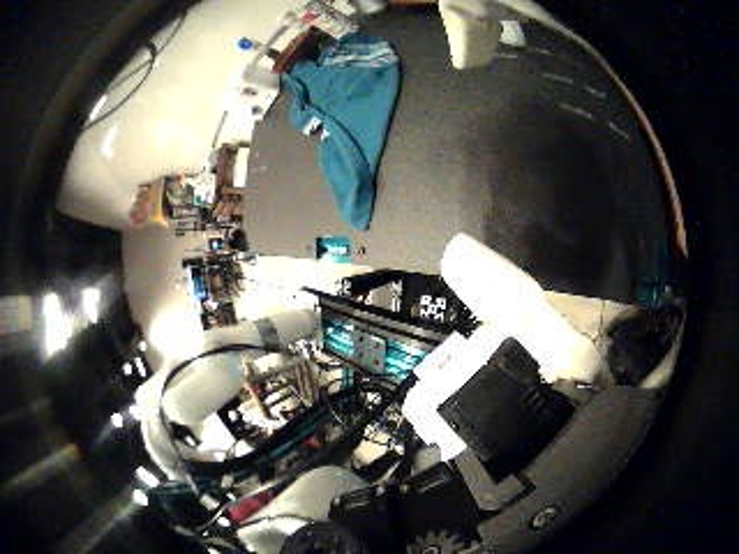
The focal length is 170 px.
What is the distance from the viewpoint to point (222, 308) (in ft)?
12.388

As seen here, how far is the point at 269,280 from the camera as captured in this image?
238.5 cm

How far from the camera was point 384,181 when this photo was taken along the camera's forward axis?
222 millimetres

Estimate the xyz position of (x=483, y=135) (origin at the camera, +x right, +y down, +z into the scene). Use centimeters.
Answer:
(12.7, -15.3, 13.5)

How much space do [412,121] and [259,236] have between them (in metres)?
0.541

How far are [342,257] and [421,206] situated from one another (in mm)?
160

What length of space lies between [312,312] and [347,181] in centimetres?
35.8

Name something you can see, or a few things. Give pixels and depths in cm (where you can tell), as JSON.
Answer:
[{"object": "teal cloth", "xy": [347, 116], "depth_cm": 23.3}, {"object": "small teal marker", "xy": [336, 245]}, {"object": "spray bottle", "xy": [467, 35]}, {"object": "grey table", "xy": [520, 174]}]

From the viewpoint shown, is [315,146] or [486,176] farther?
[315,146]

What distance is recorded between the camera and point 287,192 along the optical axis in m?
0.378

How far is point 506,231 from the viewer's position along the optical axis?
0.470ft

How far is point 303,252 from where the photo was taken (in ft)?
1.174

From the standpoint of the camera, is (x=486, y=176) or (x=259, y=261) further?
(x=259, y=261)

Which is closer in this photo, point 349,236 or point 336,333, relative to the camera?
point 349,236

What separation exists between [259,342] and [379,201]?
385mm

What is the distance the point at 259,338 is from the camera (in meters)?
0.348

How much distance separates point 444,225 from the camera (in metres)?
0.183

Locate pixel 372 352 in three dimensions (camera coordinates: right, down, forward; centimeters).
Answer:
(1.1, 17.3, 36.7)
